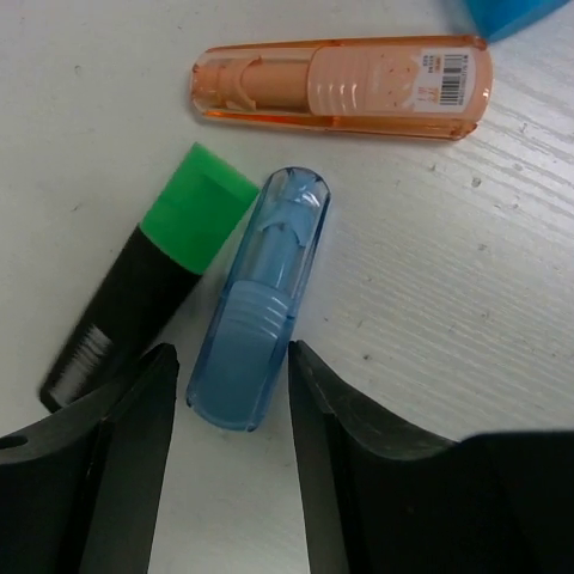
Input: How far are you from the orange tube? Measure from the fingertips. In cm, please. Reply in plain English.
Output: Straight-line range from the fingertips to the orange tube: 8.6 centimeters.
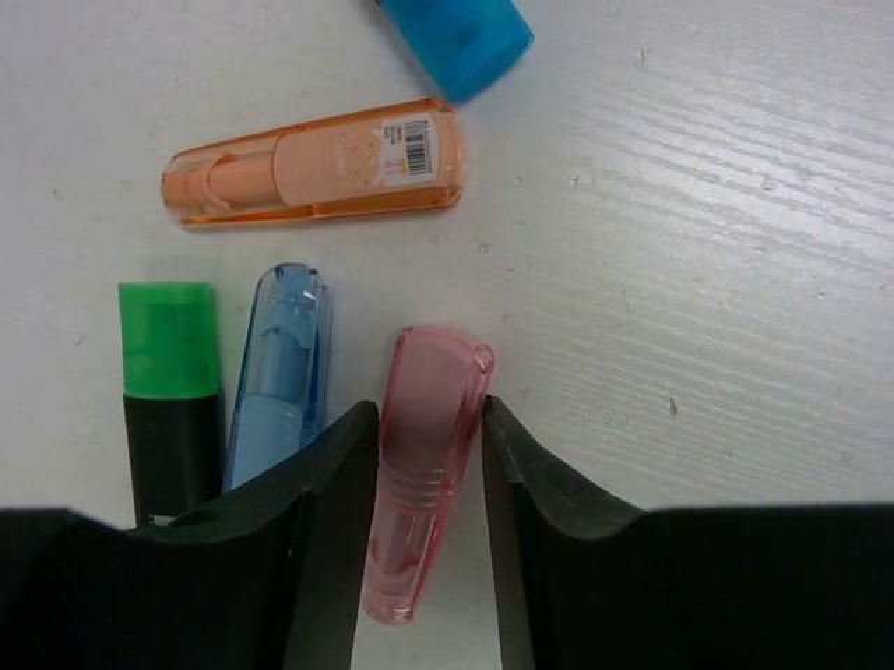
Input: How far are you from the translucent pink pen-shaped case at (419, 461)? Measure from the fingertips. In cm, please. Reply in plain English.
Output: Straight-line range from the fingertips to the translucent pink pen-shaped case at (419, 461): 1.4 centimeters.
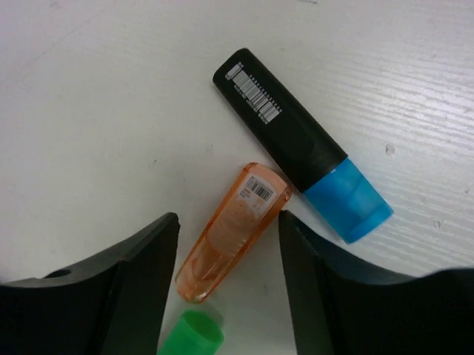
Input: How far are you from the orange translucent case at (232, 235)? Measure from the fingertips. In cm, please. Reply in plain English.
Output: Straight-line range from the fingertips to the orange translucent case: 1.1 centimeters.
